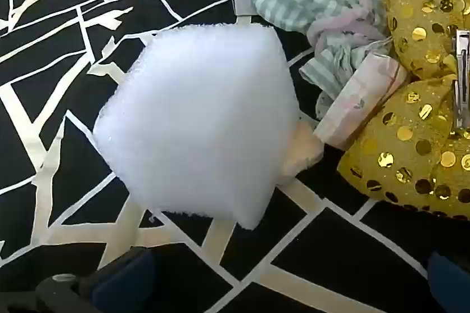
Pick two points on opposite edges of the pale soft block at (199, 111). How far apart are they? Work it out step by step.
Real size ~ 7.7 cm
Opposite edges: (168, 211), (227, 24)
Size in the image = sqrt((227 - 168)**2 + (211 - 24)**2) = 196 px
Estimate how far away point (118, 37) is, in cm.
25.0
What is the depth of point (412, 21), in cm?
16.9
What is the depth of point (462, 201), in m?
0.150
